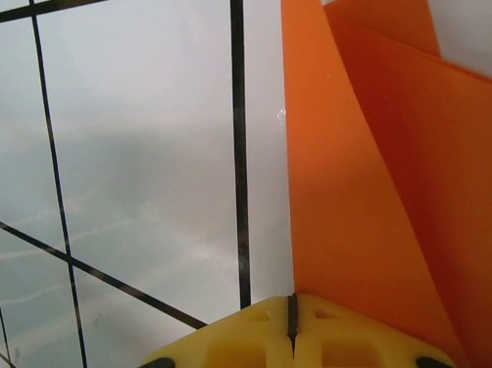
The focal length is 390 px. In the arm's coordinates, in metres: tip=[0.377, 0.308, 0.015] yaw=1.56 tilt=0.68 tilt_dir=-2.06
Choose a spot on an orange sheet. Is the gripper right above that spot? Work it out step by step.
Orange sheet: at (445, 187)
Where the gripper would land: (299, 312)
Error right in the image ≈ 0.033 m
Error up in the image ≈ 0.035 m
Image right, in the arm's axes = (cos(yaw), sin(yaw)) = (cos(1.56), sin(1.56)) = (0.011, 1.000)
Image up, in the arm's axes = (-sin(yaw), cos(yaw)) = (-1.000, 0.011)
Move = error right × image right + error up × image up = 0.033 × (0.011, 1.000) + 0.035 × (-1.000, 0.011) = (-0.035, 0.033) m
New position = tip + move = (0.377, 0.308) + (-0.035, 0.033) = (0.342, 0.341) m
Distance to move = √((-0.035)² + 0.033²) = 0.048 m
Lined up (within 0.02 m)? 0.048 ≥ 0.02, so no
